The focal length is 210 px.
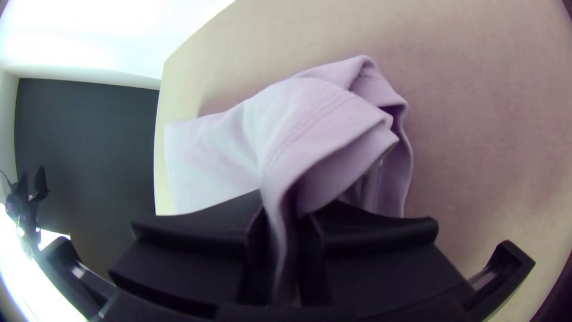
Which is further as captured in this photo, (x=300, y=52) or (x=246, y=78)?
(x=246, y=78)

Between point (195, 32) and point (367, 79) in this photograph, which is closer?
point (367, 79)

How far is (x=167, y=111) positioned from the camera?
433mm

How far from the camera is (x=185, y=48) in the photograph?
0.376 m

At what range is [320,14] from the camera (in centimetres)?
13.6

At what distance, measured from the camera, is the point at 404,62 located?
0.094 meters

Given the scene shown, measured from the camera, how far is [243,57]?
20.5cm

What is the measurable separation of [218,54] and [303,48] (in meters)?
0.152

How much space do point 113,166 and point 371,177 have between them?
1.692 m

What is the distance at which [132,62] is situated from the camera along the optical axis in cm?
58.7

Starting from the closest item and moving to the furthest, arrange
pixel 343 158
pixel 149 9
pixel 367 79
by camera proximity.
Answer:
pixel 343 158 → pixel 367 79 → pixel 149 9

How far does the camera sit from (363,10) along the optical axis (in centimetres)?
11.1

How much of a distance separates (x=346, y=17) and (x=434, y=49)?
0.213 feet

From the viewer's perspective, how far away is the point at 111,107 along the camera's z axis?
112.1 centimetres

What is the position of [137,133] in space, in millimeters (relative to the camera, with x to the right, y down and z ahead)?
(-1140, -17, 1284)

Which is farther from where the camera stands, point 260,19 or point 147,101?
point 147,101

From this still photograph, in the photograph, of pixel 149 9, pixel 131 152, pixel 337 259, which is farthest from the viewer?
pixel 131 152

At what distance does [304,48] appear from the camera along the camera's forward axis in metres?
0.146

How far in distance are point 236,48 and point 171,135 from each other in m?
0.157

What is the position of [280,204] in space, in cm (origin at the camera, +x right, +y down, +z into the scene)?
(-0.2, 2.3, 6.8)

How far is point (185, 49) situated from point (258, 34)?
0.283m

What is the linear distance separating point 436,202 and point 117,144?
1.720 m

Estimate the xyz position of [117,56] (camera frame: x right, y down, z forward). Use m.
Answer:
(-0.606, -0.286, 0.511)
